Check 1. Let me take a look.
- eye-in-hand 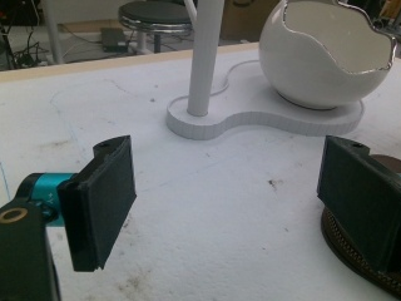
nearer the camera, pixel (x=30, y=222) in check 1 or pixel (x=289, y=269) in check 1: pixel (x=30, y=222) in check 1
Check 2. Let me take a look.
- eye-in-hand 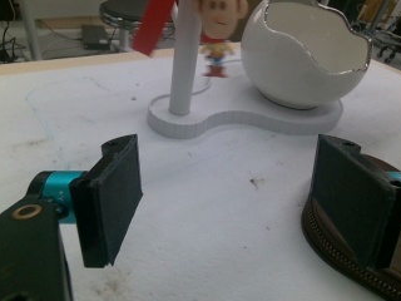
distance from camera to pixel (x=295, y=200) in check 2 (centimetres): 21.2
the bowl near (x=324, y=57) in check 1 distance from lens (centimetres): 23.8
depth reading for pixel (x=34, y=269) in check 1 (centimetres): 4.9
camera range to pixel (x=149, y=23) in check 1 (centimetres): 100.4
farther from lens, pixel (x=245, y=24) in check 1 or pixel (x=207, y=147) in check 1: pixel (x=245, y=24) in check 1
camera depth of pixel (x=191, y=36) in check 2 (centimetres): 21.6
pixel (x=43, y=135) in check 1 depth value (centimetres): 23.0
